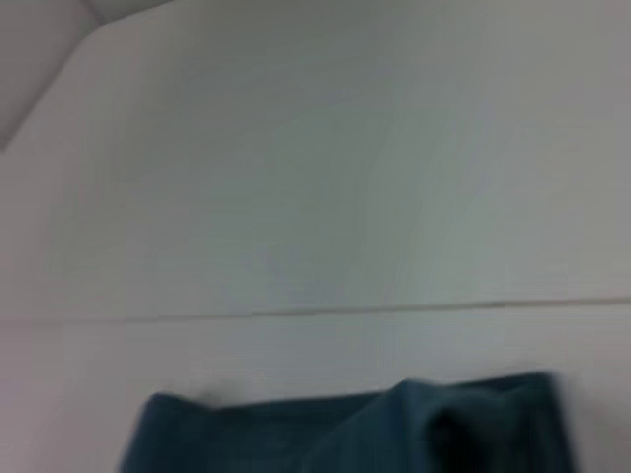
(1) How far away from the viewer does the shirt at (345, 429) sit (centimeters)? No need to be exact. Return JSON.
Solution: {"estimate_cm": 34}
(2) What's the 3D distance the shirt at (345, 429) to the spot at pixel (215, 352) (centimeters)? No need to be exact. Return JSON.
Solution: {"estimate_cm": 13}
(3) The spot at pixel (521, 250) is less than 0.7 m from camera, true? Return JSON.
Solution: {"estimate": true}
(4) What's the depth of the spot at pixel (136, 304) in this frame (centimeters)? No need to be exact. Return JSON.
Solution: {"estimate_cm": 51}
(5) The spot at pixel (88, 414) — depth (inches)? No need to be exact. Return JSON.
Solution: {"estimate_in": 18}
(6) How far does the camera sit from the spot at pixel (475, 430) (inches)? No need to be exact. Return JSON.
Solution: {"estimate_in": 12}
